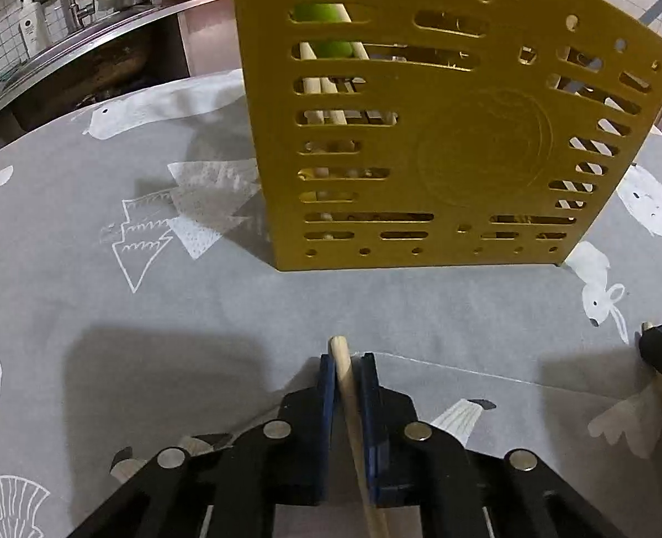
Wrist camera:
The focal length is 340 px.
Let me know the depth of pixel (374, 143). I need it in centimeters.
9.8
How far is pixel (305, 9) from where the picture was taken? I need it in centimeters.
6.6
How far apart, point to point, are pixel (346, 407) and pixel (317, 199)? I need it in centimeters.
7.3
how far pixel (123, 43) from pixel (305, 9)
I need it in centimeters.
95.8
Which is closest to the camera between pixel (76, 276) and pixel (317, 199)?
pixel (317, 199)
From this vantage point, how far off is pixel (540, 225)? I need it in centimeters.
12.8
